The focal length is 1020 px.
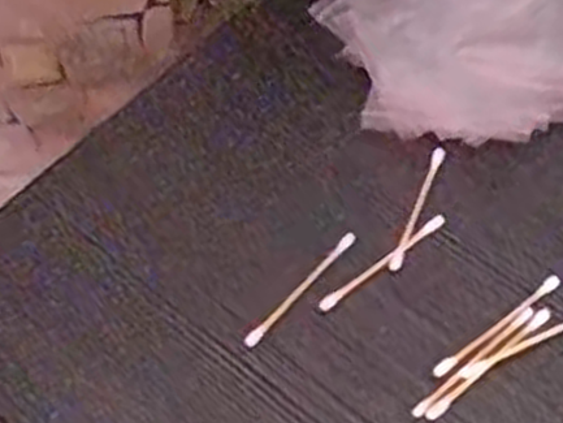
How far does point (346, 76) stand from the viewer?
19.93 inches

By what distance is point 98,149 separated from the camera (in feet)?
1.555

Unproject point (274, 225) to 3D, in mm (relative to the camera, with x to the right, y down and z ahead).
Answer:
(-3, 6, 457)

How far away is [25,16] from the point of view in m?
0.683

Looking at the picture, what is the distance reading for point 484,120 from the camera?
0.483 metres

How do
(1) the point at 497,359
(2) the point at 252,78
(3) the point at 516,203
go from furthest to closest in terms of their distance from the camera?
(2) the point at 252,78, (3) the point at 516,203, (1) the point at 497,359

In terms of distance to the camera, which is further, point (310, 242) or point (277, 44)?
point (277, 44)

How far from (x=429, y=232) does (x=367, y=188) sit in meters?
0.035

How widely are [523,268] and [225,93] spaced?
16.5 centimetres

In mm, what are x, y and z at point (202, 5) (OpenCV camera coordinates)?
(-52, -134, 672)

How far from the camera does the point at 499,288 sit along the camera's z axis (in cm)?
44.2

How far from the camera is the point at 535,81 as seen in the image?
490 millimetres

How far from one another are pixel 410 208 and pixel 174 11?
0.273 meters

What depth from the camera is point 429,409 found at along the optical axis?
1.345 ft

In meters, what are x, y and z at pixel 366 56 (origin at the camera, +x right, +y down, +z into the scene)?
(0.042, -0.077, 0.511)

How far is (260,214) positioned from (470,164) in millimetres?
101

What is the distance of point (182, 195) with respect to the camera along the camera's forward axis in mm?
457

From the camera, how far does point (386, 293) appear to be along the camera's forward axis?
1.454 feet

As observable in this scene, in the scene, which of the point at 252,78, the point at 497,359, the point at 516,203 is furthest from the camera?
the point at 252,78

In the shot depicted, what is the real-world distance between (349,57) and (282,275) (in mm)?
129

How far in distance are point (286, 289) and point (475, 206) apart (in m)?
0.096

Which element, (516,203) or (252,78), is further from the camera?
(252,78)
